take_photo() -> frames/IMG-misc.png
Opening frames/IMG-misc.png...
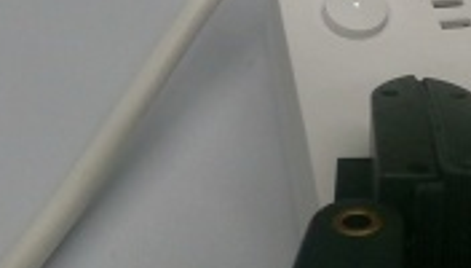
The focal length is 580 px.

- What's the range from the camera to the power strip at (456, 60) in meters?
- 0.119 m
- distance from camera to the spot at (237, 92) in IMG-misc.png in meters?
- 0.162 m
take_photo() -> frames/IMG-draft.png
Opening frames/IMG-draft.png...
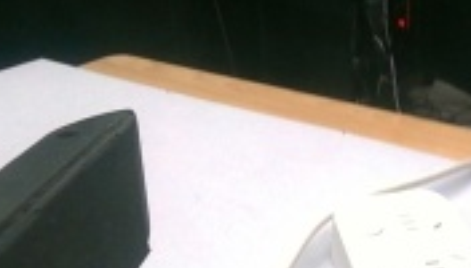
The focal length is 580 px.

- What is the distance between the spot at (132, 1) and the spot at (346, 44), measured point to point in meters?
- 0.634 m
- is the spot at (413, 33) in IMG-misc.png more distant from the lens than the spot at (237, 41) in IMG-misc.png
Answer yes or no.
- no
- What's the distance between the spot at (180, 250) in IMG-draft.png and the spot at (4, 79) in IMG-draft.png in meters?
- 0.395 m
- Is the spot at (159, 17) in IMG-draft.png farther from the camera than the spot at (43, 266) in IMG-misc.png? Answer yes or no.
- yes
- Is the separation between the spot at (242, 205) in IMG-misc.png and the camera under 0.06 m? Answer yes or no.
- no
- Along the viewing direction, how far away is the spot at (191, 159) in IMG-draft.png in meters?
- 0.471 m
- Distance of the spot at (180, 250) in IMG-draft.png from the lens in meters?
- 0.365 m
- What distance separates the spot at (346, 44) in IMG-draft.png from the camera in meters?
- 1.770 m
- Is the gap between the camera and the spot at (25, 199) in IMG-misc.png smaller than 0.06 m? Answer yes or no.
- no
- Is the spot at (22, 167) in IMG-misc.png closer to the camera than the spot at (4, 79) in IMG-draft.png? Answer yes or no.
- yes
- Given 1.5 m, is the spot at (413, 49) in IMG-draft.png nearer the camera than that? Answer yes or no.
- no
